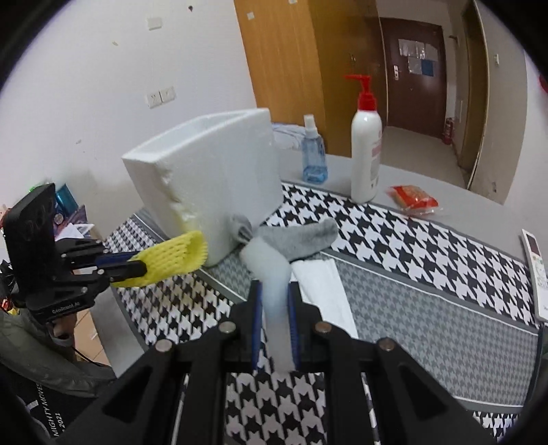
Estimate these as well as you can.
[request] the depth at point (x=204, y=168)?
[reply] 20.8 cm
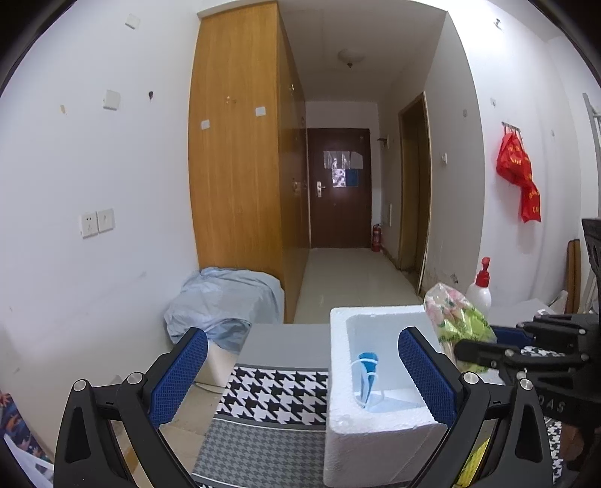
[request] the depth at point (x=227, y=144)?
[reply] 120.5 cm
